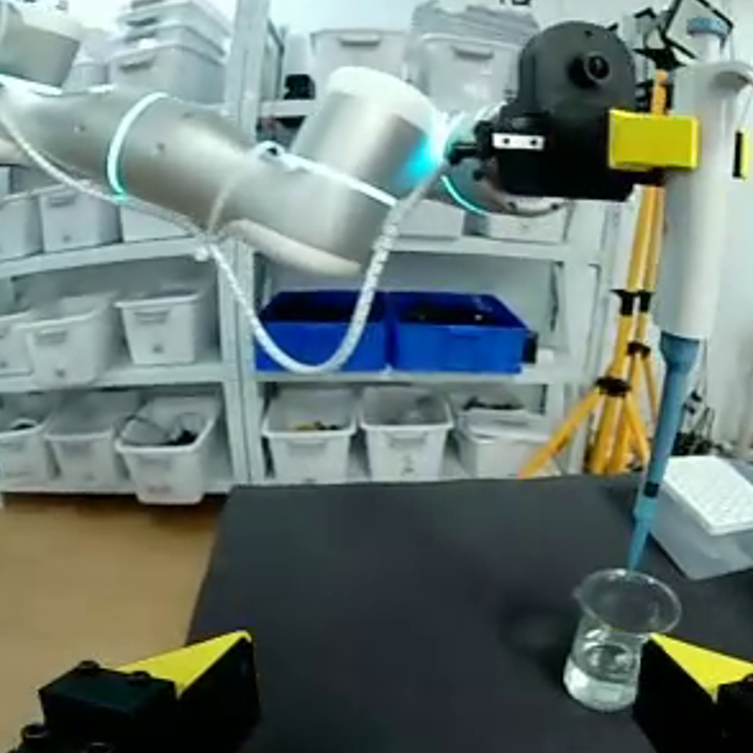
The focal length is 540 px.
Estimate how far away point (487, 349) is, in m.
1.659
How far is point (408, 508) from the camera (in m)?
0.560
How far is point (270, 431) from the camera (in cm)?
173.1
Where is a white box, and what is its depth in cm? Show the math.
Location: (306, 454)
Opposite edges: (262, 435), (354, 435)
Span in pixels = 354 - 262 = 92 px
Physical span ~ 30.0 cm
Distance from the camera = focal length * physical span / span in pixels = 540 * 30.0 / 92 = 176.1 cm
